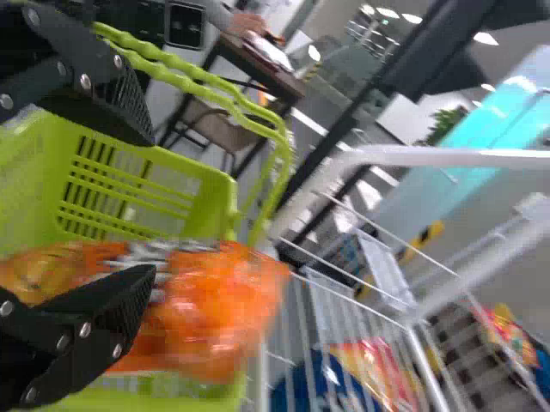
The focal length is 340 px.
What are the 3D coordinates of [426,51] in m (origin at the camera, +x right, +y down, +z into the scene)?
(0.696, -0.723, 1.582)

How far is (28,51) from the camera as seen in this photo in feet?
0.311

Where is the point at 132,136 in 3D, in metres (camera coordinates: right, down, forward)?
(-0.067, -0.031, 0.155)

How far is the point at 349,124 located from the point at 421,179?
622mm

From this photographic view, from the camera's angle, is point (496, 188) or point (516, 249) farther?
point (496, 188)

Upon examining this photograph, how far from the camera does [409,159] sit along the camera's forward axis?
32.4cm

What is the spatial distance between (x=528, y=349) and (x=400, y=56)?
133.0 cm

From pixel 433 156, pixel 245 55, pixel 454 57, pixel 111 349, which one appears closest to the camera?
pixel 111 349

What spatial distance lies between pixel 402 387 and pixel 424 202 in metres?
1.800

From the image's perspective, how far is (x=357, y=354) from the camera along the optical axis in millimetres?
399

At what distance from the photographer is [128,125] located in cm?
14.3

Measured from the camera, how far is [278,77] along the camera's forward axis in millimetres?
1146

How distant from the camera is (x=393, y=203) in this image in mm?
2232

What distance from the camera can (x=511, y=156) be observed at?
1.072ft

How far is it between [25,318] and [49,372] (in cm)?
2.2

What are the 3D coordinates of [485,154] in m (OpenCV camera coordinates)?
(0.198, -0.047, 0.323)

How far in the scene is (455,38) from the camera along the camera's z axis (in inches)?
60.69

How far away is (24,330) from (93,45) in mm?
93

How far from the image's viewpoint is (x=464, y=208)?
181.5 cm

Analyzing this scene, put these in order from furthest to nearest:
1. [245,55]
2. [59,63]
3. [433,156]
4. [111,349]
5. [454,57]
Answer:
[454,57], [245,55], [433,156], [111,349], [59,63]

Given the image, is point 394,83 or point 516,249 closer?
point 516,249

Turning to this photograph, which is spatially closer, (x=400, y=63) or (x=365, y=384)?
(x=365, y=384)

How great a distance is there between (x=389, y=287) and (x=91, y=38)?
1709 millimetres
